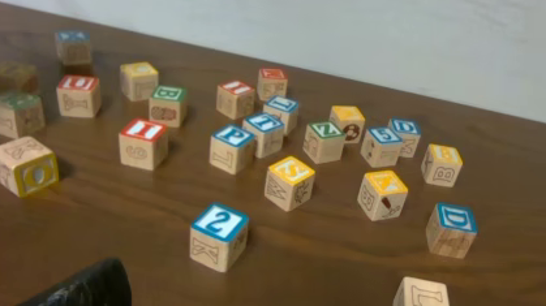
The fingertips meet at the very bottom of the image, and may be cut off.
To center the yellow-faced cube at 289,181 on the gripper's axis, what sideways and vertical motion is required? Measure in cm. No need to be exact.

Left 4 cm, down 10 cm

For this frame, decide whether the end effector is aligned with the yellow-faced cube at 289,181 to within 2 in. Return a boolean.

False

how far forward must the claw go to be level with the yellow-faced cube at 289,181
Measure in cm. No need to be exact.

23 cm

